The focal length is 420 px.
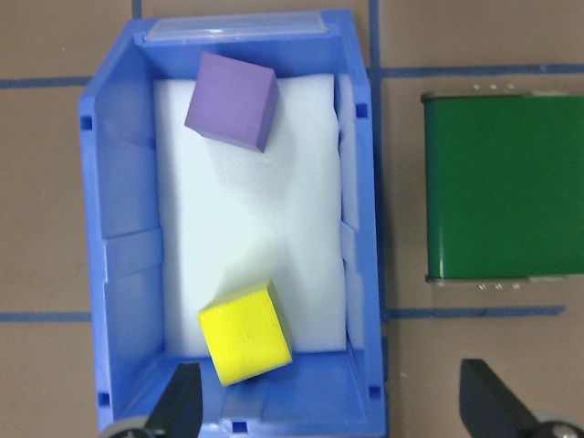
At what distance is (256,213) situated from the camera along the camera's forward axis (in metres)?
0.400

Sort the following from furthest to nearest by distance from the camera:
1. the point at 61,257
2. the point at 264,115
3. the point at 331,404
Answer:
the point at 61,257, the point at 264,115, the point at 331,404

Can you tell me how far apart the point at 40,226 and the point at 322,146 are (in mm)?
304

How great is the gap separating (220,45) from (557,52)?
330mm

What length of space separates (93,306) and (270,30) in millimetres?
262

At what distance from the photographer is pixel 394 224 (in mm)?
432

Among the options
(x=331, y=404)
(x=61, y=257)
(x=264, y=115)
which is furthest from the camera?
(x=61, y=257)

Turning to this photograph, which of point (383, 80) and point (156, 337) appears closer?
point (156, 337)

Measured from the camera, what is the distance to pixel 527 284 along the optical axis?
1.407ft

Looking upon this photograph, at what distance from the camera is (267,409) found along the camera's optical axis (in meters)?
0.314

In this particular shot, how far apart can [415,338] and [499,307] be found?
9.0cm

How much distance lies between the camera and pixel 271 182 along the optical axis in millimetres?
399

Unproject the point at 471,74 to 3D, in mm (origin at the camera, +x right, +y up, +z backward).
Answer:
(176, 145, -422)

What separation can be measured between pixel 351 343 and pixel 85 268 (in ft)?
0.929

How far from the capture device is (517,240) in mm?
361

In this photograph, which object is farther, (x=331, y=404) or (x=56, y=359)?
(x=56, y=359)

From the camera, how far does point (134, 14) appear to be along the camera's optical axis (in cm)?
43.2

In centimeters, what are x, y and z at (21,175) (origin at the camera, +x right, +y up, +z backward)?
(-28.6, 4.6, -43.9)

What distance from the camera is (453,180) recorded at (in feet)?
1.184

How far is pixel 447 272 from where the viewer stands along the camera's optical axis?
0.364m

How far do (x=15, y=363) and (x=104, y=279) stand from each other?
9.71 inches

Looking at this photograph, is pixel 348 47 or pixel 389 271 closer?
pixel 348 47

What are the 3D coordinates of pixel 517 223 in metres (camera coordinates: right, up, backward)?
(0.189, -0.003, -0.360)
